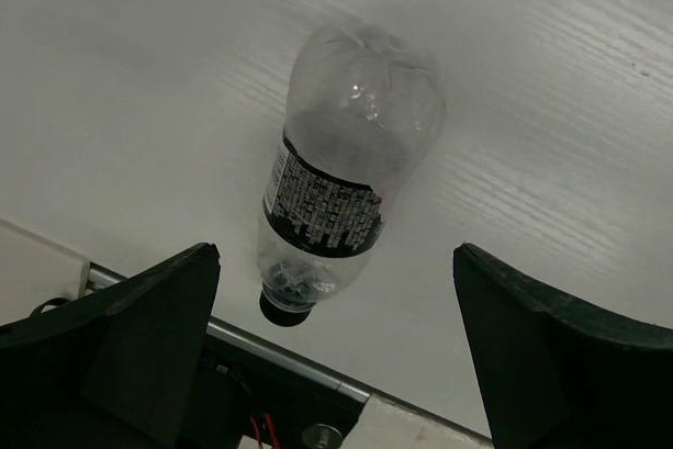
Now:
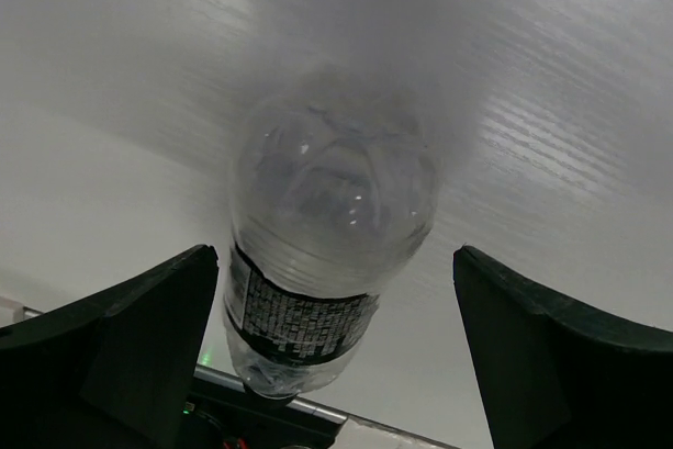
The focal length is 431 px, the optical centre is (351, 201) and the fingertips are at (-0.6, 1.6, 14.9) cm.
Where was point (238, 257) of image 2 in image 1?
[283, 145]
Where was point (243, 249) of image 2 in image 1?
[287, 136]
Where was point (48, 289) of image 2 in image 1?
[113, 241]
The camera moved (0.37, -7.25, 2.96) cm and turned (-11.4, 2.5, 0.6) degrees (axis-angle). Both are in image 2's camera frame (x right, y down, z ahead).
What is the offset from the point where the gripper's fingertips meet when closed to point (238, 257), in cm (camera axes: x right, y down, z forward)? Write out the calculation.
Match in image 1: (283, 145)
Lens distortion: small
Corrected for the turn = (283, 145) rotated by (11.4, -2.5, -0.6) degrees = (259, 54)
Disparity in y = 54 − 257 = -203 px
Pixels from centre = 54 − 201 = -147 px
Depth = (focal length × move down − pixels from centre × move ahead) ÷ disparity = (431 × (-7.25) − (-147) × 2.96) ÷ (-203) = (-3124.75 − (-435.12)) ÷ (-203) = -2689.63 ÷ (-203) = 13.2 cm
Right of the camera = (x − centre x) × depth ÷ focal length = (238 − 351) × 13.2 ÷ 431 = -3.5 cm
Down from the camera = (y − centre y) × depth ÷ focal length = (257 − 201) × 13.2 ÷ 431 = 1.7 cm
From the fingertips = (right, down, depth) − fingertips = (-3.5, 1.7, 13.2) − (-0.6, 1.6, 14.9) = (-2.9, 0.1, -1.7) cm
Would closing now pinch that exact spot? maybe
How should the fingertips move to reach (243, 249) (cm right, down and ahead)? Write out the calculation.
Match in image 1: (287, 136)
Lens distortion: small
Corrected for the turn = (287, 136) rotated by (11.4, -2.5, -0.6) degrees = (263, 44)
Disparity in y = 44 − 249 = -205 px
Pixels from centre = 44 − 201 = -157 px
Depth = (focal length × move down − pixels from centre × move ahead) ÷ disparity = (431 × (-7.25) − (-157) × 2.96) ÷ (-205) = (-3124.75 − (-464.72)) ÷ (-205) = -2660.03 ÷ (-205) = 13.0 cm
Right of the camera = (x − centre x) × depth ÷ focal length = (243 − 351) × 13.0 ÷ 431 = -3.3 cm
Down from the camera = (y − centre y) × depth ÷ focal length = (249 − 201) × 13.0 ÷ 431 = 1.4 cm
From the fingertips = (right, down, depth) − fingertips = (-3.3, 1.4, 13.0) − (-0.6, 1.6, 14.9) = (-2.7, -0.2, -1.9) cm
Would closing now pinch that exact spot? maybe
